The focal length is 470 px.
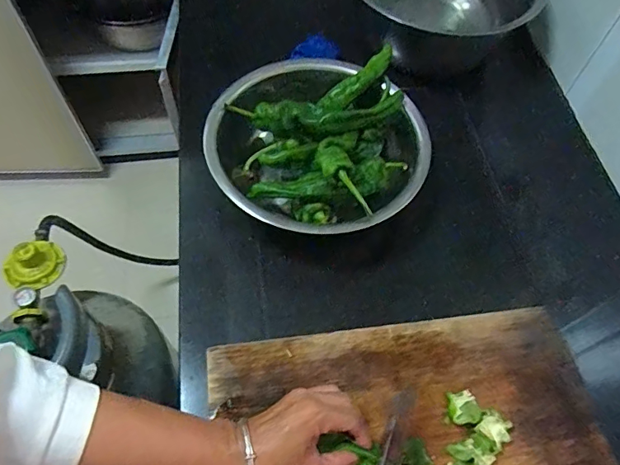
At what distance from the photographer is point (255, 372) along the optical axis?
0.471m

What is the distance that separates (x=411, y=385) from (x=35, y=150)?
1376 millimetres

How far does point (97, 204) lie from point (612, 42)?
1.418 m

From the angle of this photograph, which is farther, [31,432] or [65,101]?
[65,101]

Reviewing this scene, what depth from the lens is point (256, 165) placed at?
0.607 meters

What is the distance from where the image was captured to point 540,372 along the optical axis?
0.488 metres

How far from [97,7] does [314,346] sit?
103.9 cm

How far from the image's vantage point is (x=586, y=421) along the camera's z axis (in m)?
0.462

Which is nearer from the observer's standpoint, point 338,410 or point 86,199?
point 338,410

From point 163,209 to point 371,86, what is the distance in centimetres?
111.2

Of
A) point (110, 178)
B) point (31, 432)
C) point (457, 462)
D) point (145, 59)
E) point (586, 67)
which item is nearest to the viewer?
point (31, 432)

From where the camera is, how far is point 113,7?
1133mm

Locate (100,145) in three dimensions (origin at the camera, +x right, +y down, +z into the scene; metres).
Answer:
(-0.657, -0.274, 1.466)

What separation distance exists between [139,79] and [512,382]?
4.197 ft

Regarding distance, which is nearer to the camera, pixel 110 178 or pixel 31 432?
pixel 31 432

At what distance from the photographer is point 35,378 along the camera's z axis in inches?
13.03

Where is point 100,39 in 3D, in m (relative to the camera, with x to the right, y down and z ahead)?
(-0.533, -0.489, 1.184)

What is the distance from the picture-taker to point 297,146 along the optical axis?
587 millimetres

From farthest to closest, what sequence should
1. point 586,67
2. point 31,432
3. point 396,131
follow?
point 586,67, point 396,131, point 31,432

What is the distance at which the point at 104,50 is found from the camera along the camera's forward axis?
1217 millimetres

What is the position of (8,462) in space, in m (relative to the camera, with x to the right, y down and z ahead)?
(-0.202, 0.155, 0.313)

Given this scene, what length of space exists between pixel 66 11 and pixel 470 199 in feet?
3.308

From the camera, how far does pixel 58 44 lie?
115.5 cm
